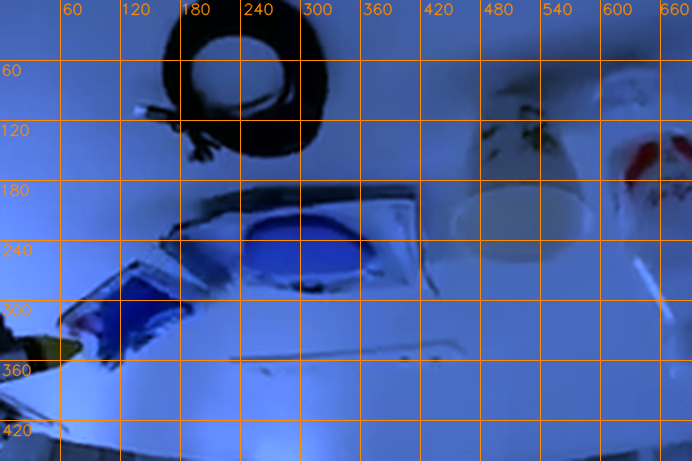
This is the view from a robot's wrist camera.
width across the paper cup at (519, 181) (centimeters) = 6
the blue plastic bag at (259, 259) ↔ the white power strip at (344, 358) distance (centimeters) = 23
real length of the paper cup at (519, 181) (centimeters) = 9
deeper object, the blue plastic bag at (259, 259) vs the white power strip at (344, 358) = white power strip
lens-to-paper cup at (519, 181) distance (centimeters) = 26
